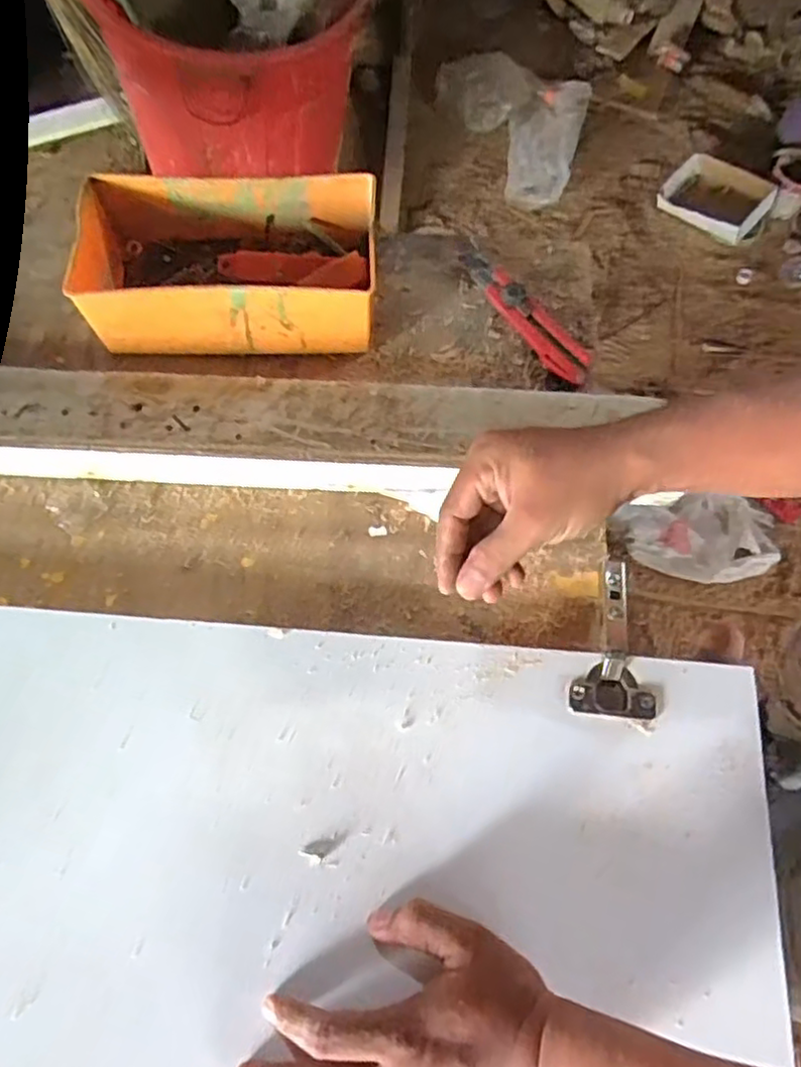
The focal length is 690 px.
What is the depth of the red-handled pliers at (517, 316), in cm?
61.4
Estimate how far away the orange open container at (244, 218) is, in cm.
58.5
